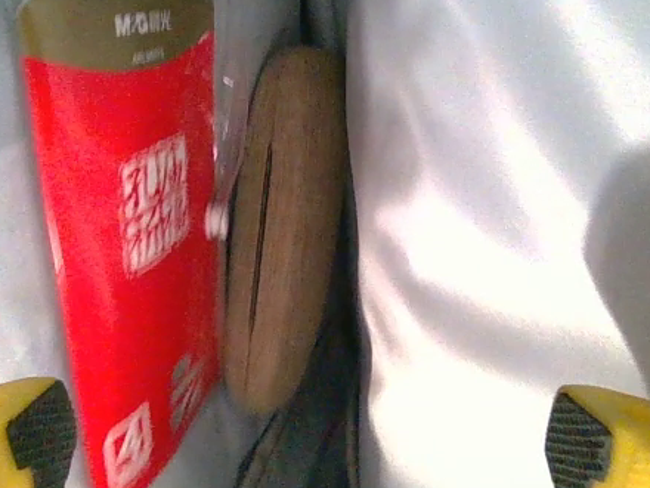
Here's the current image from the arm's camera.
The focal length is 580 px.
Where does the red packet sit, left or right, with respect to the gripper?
Left.
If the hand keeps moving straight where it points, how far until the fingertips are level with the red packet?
About 7.8 centimeters.
